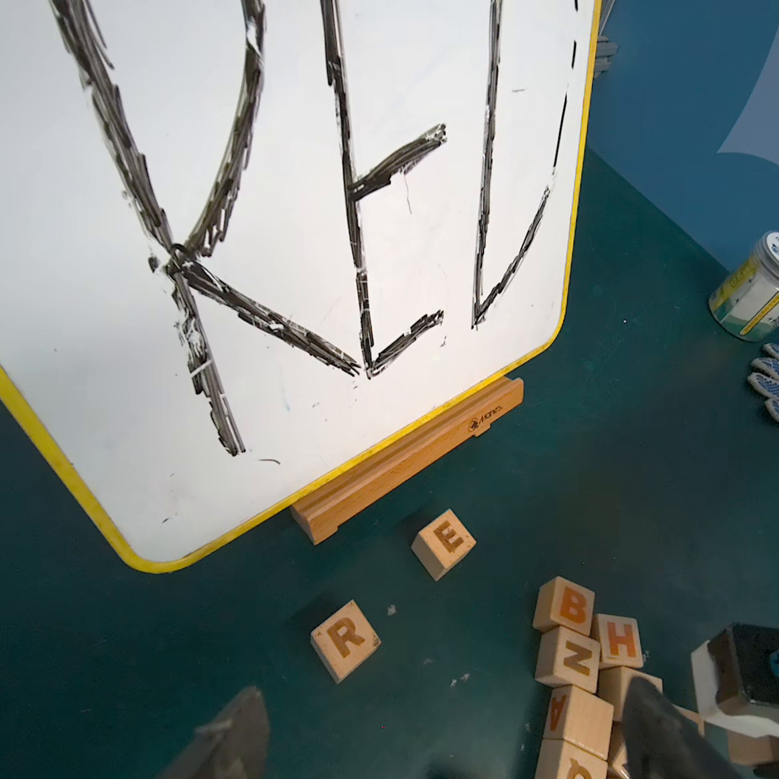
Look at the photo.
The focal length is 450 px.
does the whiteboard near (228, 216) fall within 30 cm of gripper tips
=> Yes.
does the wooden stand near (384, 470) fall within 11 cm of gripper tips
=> No.
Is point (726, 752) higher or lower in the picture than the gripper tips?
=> Lower.
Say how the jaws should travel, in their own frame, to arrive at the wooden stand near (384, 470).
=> Left: 3.5 cm / down: 6.2 cm / forward: 17.5 cm.
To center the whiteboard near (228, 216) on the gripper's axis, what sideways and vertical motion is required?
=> Left: 8.6 cm / up: 7.7 cm.
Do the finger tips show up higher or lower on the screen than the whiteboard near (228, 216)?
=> Lower.
